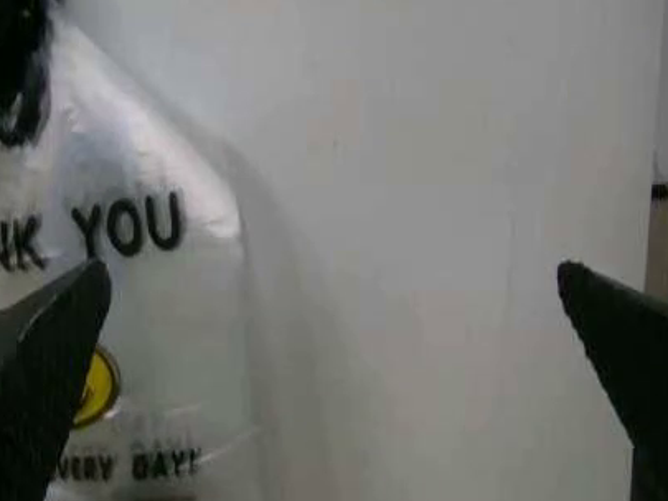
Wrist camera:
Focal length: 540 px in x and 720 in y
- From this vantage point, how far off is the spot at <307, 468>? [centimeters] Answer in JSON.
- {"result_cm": 46.4}
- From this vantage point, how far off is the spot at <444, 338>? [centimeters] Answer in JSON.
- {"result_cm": 46.4}
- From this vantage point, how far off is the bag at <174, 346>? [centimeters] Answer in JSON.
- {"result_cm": 38.0}
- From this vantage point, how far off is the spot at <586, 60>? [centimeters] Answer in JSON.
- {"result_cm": 44.4}
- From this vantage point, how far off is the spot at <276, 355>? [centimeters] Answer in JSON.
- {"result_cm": 44.4}
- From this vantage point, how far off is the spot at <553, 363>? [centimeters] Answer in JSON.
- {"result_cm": 48.2}
